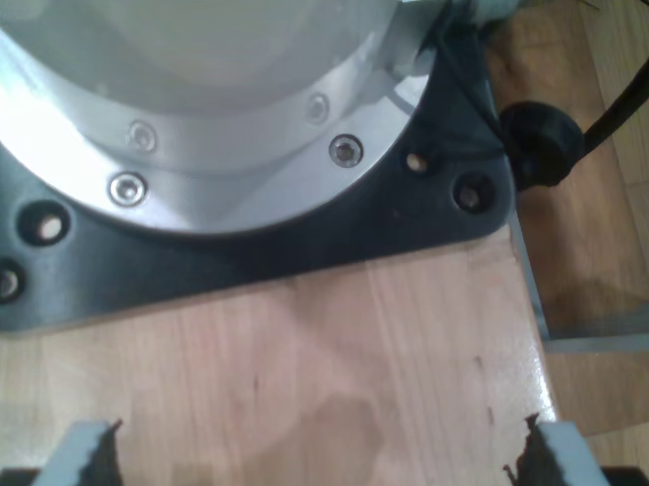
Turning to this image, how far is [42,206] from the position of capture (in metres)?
0.165

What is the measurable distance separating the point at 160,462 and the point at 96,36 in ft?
0.399

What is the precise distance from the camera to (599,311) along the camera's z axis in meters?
1.036

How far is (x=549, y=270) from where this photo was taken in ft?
3.414

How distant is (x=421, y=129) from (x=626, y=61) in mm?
1062

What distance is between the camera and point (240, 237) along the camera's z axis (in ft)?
0.545

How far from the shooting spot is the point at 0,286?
0.173 metres

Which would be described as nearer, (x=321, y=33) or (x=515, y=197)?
(x=321, y=33)

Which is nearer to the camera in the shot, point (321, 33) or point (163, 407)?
point (321, 33)

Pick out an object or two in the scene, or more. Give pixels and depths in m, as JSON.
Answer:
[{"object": "wooden table", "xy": [316, 349], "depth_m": 0.181}]

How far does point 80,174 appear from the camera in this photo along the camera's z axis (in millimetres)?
164

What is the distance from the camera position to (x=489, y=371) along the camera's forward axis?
184mm

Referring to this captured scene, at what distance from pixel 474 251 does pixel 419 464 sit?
5.8cm

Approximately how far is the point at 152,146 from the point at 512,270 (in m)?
0.109

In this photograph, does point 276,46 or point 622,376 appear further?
point 622,376

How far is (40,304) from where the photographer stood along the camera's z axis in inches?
6.76

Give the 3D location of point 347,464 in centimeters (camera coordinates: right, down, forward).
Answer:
(0.6, 5.6, 17.7)

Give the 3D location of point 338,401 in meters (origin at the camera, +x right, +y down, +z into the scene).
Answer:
(0.004, 0.041, 0.179)
